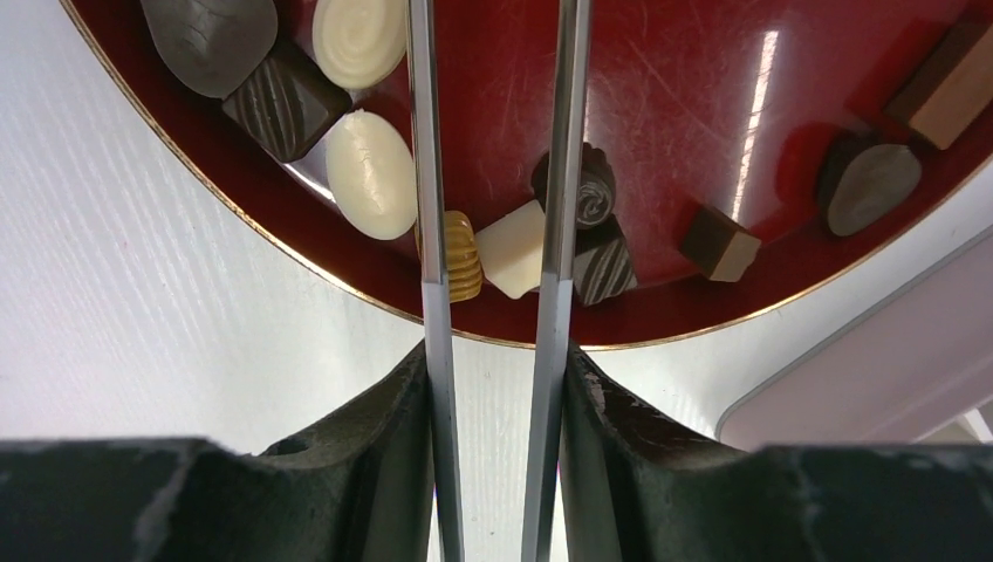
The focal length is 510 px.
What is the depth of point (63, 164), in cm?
15.9
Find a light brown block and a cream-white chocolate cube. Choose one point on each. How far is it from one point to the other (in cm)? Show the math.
Light brown block: pixel (718, 246), depth ≈ 17.7 cm
Cream-white chocolate cube: pixel (512, 239), depth ≈ 17.0 cm
Gap across the image ≈ 7.3 cm
Depth gap = 17.7 − 17.0 = 0.7 cm
Total distance = √(gap across the image² + depth gap²) = √(7.3² + 0.7²) = 7.3 cm
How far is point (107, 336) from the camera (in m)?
0.189
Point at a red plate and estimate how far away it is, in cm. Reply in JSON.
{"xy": [732, 81], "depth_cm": 17.0}
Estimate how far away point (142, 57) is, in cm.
13.0
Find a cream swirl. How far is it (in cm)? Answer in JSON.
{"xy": [360, 26], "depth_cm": 13.6}
